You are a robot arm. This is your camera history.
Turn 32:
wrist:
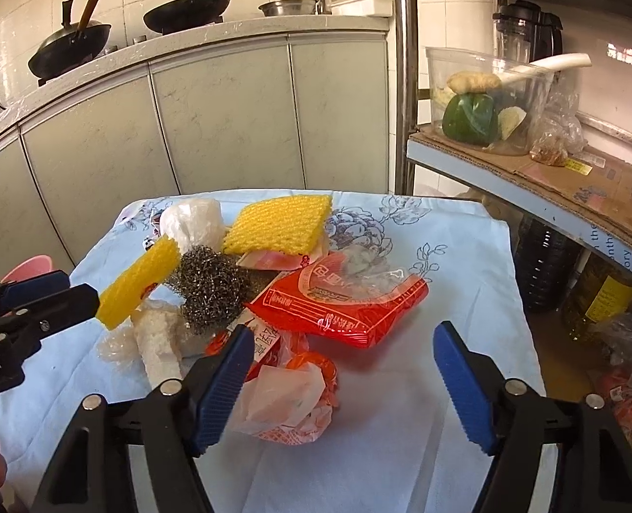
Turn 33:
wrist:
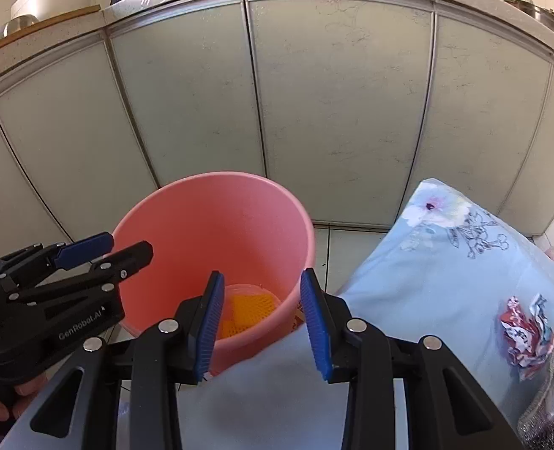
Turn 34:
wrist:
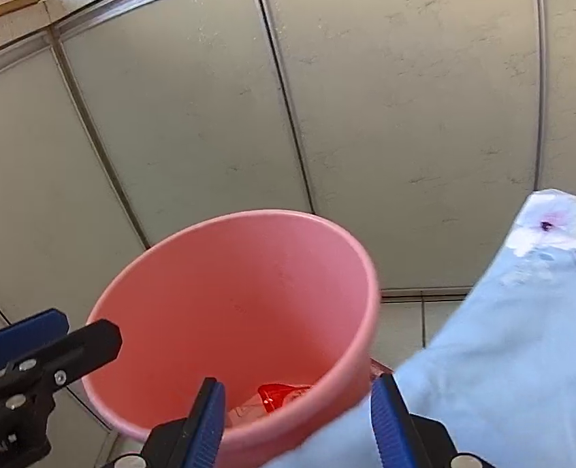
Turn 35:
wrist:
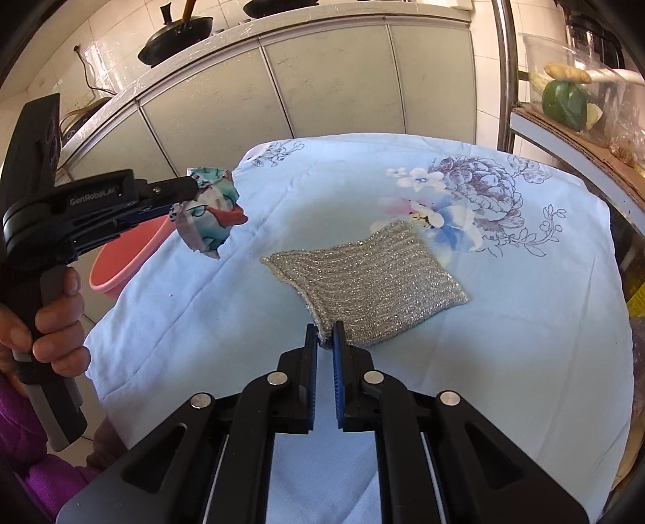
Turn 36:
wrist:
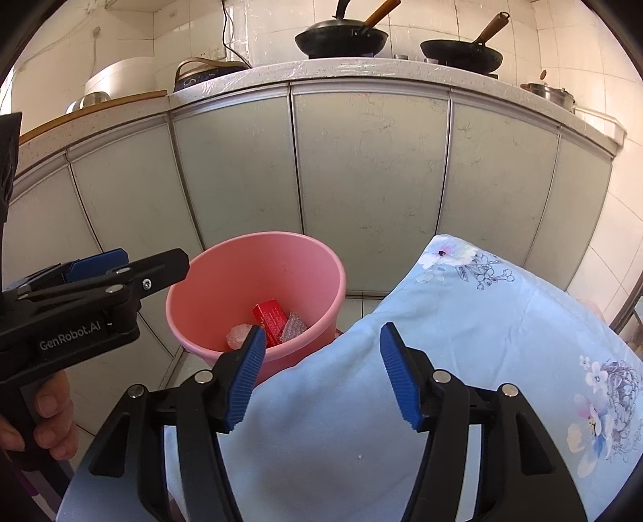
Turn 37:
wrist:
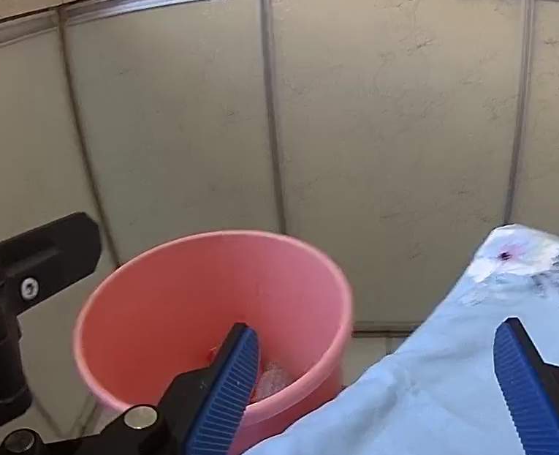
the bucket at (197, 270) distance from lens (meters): 0.44
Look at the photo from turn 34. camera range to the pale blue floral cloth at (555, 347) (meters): 0.20
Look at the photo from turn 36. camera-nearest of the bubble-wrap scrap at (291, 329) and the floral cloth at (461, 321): floral cloth
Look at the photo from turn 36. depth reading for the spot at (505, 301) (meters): 0.24
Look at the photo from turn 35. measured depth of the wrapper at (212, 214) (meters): 0.16
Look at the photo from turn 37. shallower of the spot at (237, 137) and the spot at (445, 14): spot at (445, 14)
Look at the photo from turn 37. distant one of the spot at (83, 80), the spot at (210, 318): spot at (83, 80)
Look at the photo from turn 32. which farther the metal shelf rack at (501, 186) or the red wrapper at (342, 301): metal shelf rack
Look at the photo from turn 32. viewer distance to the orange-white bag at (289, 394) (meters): 0.13
